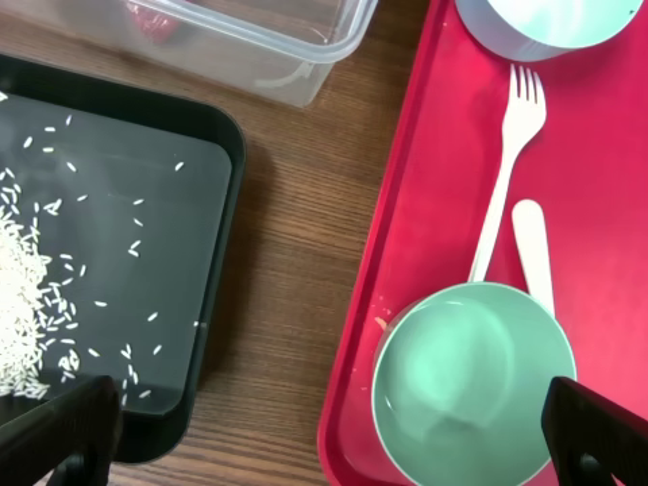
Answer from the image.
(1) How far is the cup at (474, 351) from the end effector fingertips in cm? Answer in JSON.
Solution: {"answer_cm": 21.1}
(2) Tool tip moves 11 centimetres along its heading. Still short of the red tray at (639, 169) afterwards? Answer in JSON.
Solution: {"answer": true}
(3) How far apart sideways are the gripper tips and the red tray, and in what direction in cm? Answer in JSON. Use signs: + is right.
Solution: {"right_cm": 21.9}
